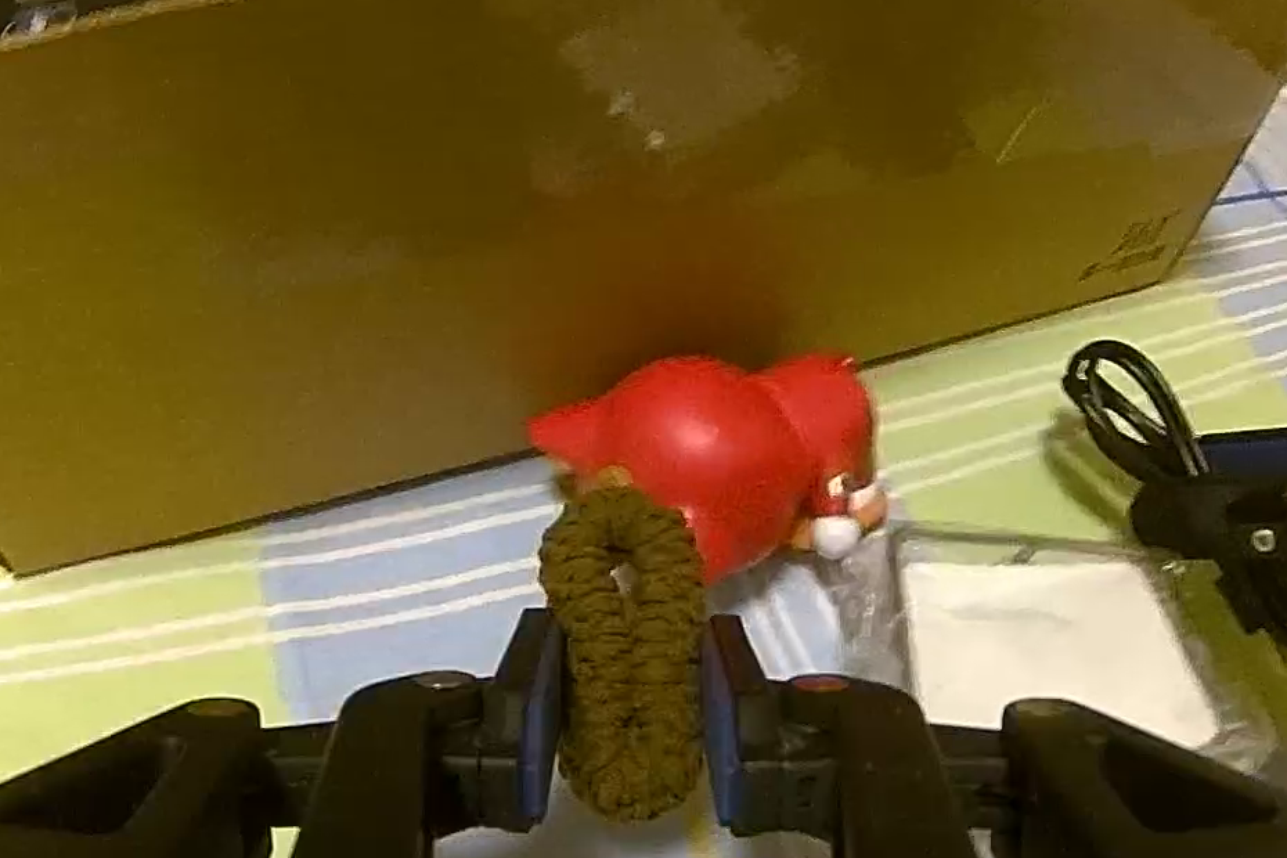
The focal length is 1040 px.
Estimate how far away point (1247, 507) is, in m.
0.189
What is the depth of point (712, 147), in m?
0.175
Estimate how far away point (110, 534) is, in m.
0.197
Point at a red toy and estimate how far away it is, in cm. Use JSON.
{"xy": [760, 454], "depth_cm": 19.9}
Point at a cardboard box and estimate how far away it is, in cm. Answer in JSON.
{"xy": [276, 235], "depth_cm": 15.3}
